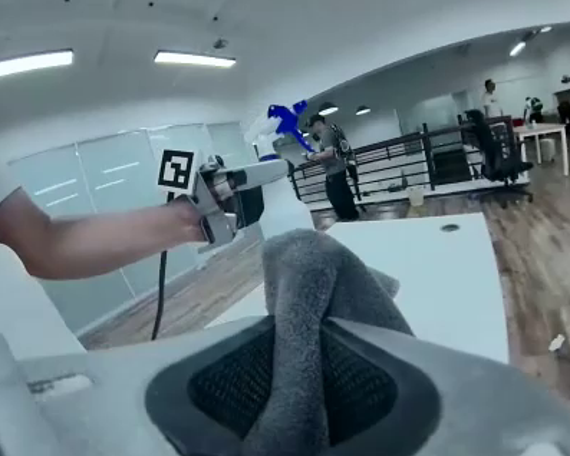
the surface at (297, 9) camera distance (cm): 243
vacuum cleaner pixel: No vacuum cleaner in this image
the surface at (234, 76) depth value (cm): 389
